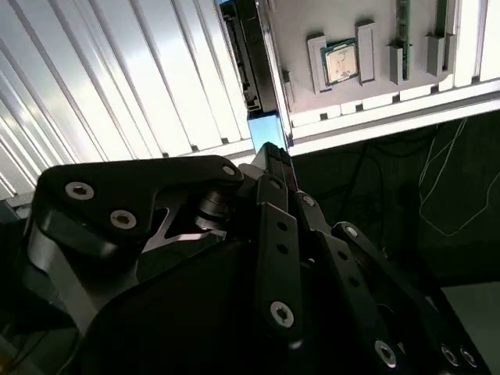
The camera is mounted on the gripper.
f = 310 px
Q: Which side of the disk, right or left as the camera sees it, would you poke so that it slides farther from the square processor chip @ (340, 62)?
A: right
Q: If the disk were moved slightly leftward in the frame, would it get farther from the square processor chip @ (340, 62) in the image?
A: yes
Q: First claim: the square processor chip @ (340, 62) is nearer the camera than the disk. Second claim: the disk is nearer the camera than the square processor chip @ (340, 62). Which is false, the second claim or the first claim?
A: the first claim
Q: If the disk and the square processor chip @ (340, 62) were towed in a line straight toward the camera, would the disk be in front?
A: yes
